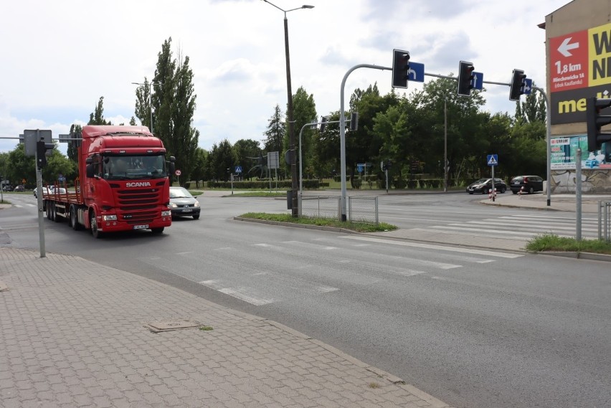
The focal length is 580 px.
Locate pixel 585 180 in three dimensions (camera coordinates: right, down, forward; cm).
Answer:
(1867, -158, 3841)

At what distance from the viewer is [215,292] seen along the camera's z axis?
9.12 m

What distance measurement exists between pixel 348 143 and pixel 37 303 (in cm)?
6135

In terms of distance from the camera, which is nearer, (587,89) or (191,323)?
(191,323)

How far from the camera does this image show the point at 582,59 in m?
37.6

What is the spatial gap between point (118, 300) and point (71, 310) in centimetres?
76

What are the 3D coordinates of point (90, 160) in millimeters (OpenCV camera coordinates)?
(-6584, -1319, 17656)

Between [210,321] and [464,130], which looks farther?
[464,130]

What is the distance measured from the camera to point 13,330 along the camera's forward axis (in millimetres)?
6293

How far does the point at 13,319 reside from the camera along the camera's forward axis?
6.83 m

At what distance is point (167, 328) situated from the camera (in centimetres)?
638

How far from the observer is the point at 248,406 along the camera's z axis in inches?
163

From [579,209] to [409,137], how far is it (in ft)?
168

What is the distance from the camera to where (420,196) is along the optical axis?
49.7 metres

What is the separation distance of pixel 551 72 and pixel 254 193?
27.8 m

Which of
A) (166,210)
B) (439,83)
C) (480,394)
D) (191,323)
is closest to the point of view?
(480,394)

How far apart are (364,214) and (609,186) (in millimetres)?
24682

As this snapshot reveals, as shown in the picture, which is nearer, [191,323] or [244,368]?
[244,368]

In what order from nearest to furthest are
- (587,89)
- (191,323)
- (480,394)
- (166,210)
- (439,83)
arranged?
(480,394)
(191,323)
(166,210)
(587,89)
(439,83)

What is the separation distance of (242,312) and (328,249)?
276 inches

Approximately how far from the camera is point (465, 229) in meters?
18.6

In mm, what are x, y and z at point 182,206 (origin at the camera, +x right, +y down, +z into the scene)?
(-5361, 125, 25109)

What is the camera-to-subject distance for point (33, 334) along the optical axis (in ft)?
20.1
